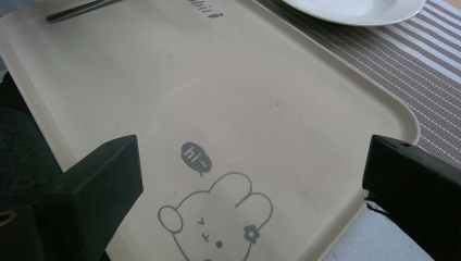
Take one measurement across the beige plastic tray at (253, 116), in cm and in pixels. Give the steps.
True size ≈ 32.2 cm
Edges: (42, 130), (418, 130)
Apparent size = 418 − 42 = 376 px
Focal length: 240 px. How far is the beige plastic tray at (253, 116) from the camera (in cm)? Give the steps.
Depth = focal length × true size ÷ apparent size = 240 × 32.2 ÷ 376 = 20.6 cm
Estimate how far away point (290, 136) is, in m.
0.210
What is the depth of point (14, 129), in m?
0.193
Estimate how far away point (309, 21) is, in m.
0.300
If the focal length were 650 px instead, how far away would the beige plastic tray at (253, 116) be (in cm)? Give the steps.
Depth = focal length × true size ÷ apparent size = 650 × 32.2 ÷ 376 = 55.7 cm
